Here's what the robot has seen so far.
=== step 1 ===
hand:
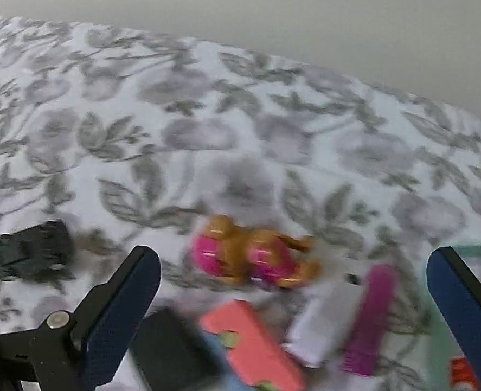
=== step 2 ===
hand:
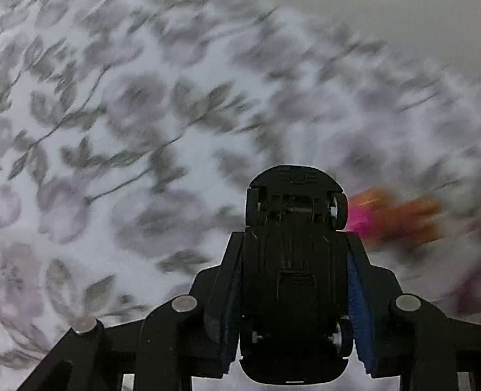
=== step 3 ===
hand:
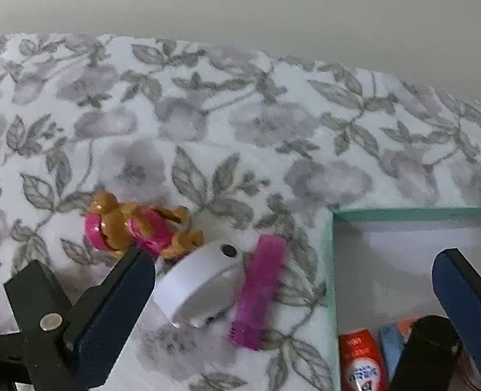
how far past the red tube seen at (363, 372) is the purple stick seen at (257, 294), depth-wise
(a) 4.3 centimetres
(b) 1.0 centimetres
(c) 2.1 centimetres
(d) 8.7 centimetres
a

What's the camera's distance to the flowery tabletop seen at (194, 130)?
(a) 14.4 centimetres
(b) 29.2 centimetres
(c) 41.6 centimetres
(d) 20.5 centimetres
b

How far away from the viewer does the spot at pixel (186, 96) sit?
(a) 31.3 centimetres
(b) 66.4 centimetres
a

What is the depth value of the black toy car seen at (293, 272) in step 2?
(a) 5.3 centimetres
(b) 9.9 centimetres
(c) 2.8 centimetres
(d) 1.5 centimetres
b

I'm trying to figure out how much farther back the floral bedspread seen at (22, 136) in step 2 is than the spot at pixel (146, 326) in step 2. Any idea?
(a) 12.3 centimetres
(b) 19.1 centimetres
b

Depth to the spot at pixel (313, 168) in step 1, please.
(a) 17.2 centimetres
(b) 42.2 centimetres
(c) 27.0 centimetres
c

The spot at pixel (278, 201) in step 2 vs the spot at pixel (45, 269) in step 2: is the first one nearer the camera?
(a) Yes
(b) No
a

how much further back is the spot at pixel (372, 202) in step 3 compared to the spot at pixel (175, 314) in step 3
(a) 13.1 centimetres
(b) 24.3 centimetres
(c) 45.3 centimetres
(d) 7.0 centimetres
d

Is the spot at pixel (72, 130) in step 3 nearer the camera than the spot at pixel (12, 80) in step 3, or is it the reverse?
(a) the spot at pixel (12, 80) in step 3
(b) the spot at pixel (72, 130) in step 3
b

